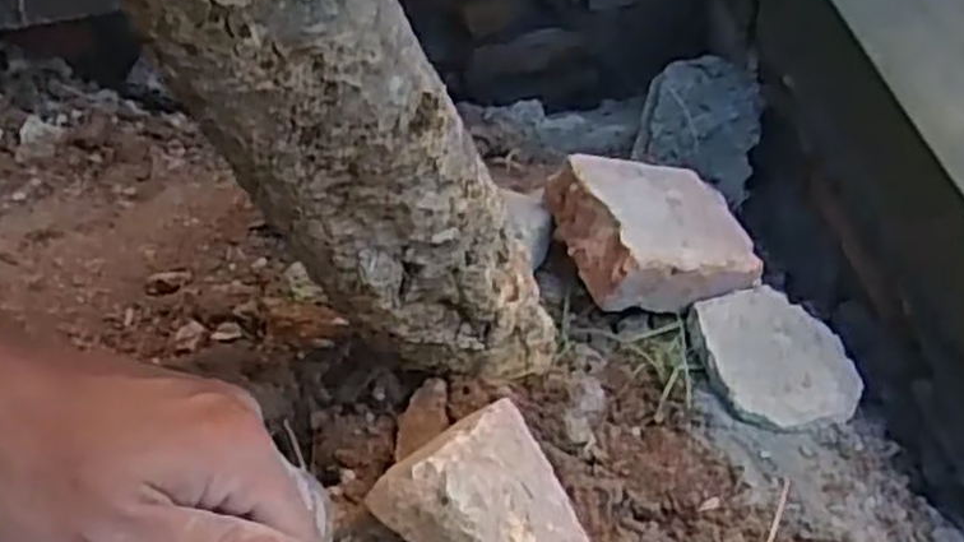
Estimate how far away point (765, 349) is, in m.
0.618
